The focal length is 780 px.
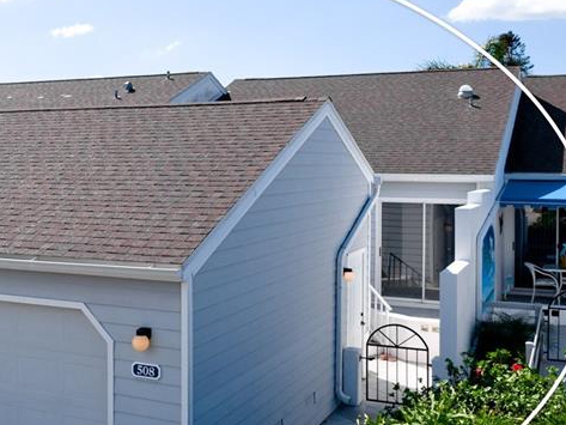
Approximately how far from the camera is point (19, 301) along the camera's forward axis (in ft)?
27.8

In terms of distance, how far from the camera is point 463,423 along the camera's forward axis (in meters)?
6.98

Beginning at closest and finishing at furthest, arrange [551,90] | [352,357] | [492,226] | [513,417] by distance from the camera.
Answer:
1. [513,417]
2. [352,357]
3. [492,226]
4. [551,90]

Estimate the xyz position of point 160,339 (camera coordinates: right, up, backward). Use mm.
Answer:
(-1219, -1265, -7679)

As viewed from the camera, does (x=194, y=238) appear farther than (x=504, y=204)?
No

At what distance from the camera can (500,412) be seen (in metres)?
7.87

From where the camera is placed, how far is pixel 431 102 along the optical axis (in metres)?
21.2

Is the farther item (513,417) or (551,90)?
(551,90)

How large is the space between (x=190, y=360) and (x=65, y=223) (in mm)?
2371

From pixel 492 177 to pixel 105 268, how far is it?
1131cm

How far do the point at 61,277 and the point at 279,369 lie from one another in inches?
131

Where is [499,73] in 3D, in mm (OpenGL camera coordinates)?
(6081, 3944, -23118)

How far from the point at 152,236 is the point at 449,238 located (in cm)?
1438

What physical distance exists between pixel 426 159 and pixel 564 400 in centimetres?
1069

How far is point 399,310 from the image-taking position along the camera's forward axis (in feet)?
58.3

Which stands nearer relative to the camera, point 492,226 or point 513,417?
point 513,417

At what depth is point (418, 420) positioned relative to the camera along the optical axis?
7050mm

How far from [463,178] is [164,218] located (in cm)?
1012

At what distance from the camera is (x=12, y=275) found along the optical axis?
8.52 meters

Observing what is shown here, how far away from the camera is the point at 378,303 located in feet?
55.2

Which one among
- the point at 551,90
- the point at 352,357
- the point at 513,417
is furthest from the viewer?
the point at 551,90

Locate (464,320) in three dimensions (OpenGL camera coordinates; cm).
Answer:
(302, -182, -1360)

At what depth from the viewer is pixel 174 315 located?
7.64m
